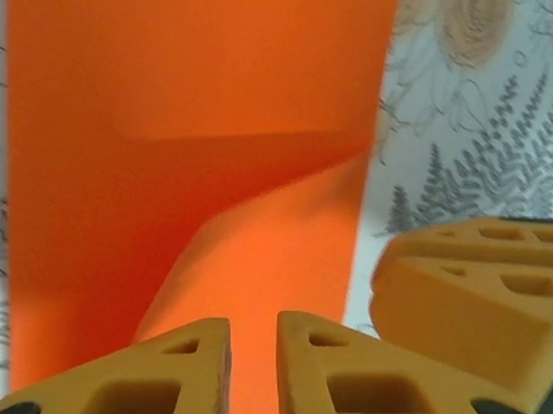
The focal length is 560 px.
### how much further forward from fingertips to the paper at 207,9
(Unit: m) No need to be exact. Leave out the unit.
0.04

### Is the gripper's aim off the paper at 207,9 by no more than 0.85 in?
nope

